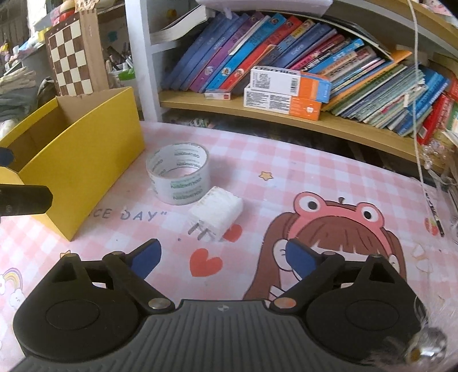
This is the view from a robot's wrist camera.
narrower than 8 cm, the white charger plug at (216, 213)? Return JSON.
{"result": true}
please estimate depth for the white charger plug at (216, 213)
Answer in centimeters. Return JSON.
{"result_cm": 22.3}
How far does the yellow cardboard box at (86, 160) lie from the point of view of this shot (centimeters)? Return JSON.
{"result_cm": 23.1}
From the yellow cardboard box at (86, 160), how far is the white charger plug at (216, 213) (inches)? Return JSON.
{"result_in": 7.0}
